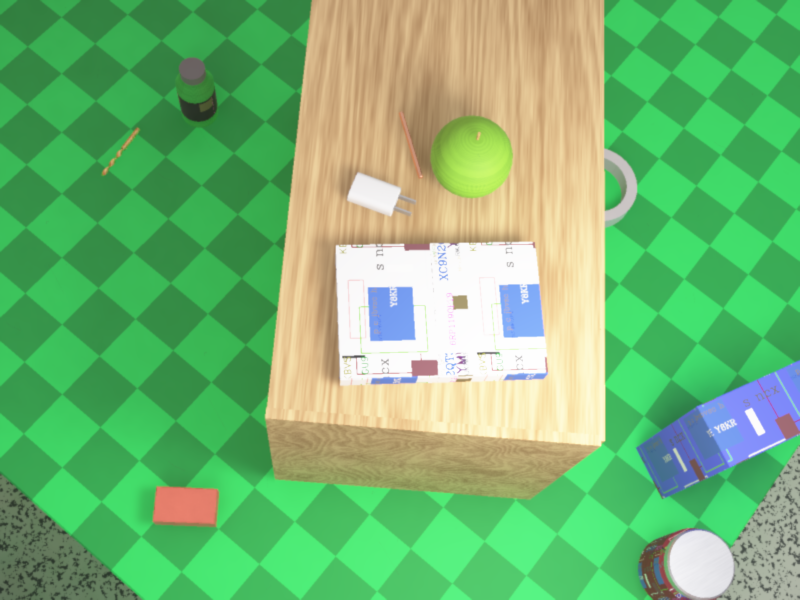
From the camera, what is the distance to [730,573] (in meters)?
1.080

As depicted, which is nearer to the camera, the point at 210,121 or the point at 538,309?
the point at 538,309

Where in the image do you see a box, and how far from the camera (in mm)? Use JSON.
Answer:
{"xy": [725, 431], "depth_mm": 1019}

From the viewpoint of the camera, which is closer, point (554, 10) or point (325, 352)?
point (325, 352)

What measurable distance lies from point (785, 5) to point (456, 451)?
876 mm

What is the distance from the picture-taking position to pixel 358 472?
3.596ft

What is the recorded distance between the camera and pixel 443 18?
40.71 inches

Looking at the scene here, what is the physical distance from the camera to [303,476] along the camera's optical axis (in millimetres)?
1140

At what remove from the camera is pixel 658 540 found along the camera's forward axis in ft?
3.745

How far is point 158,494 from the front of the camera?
1126 mm

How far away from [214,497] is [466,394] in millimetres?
366

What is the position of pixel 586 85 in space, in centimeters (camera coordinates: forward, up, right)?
(102.2, 21.0, 18.3)

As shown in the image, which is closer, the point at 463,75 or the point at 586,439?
the point at 586,439

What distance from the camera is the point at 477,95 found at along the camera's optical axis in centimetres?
100.8

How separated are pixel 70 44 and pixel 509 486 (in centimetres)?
78.2

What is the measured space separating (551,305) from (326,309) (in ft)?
0.665

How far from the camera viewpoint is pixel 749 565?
181.2 cm

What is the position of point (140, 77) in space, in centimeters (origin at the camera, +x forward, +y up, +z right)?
(132.4, 28.2, -32.9)
